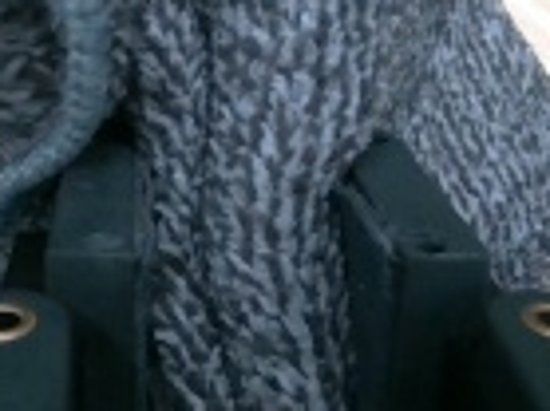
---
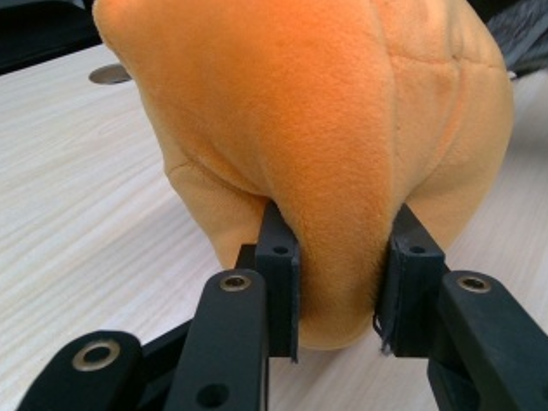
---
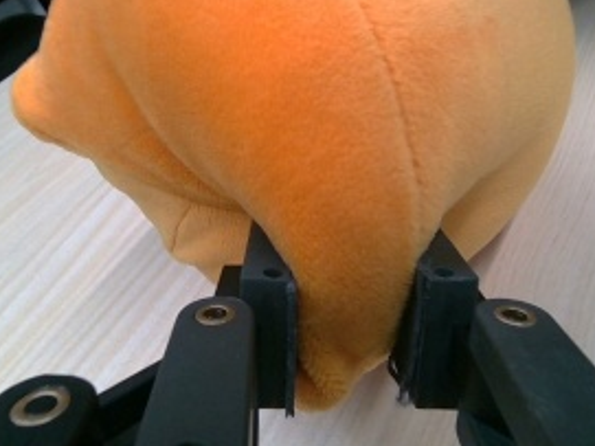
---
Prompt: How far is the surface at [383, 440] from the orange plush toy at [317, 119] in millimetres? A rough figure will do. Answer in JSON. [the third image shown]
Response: {"answer_mm": 91}

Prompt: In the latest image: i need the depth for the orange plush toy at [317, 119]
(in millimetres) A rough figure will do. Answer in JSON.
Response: {"answer_mm": 72}

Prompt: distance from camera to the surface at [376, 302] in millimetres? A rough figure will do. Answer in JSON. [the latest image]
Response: {"answer_mm": 83}

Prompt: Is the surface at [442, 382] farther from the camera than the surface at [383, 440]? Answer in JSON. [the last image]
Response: {"answer": false}

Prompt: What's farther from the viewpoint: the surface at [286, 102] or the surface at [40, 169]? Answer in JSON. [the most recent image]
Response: {"answer": "surface at [40, 169]"}

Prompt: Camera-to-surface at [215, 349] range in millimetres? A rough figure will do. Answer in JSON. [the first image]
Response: {"answer_mm": 83}

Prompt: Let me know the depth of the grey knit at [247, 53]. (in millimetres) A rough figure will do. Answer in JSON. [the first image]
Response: {"answer_mm": 84}

